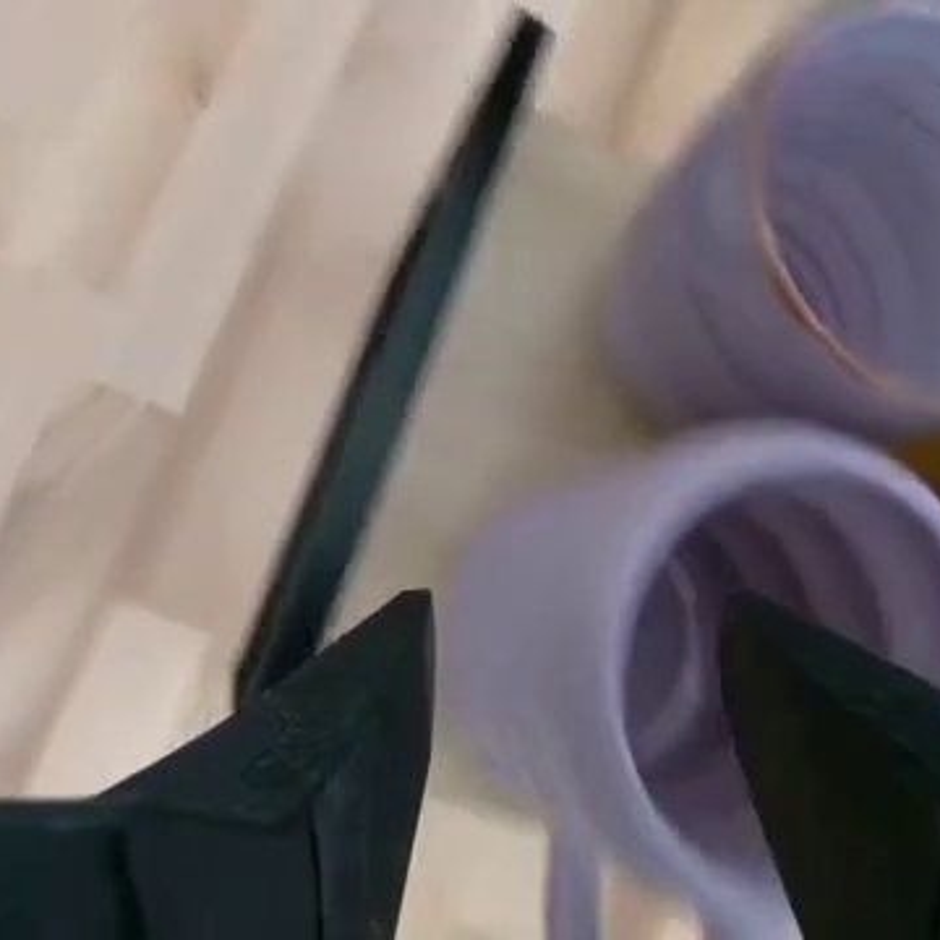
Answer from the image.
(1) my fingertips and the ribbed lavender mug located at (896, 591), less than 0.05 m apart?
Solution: no
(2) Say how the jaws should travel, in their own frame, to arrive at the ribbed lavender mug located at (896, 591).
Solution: right: 0.071 m, down: 0.030 m and forward: 0.061 m
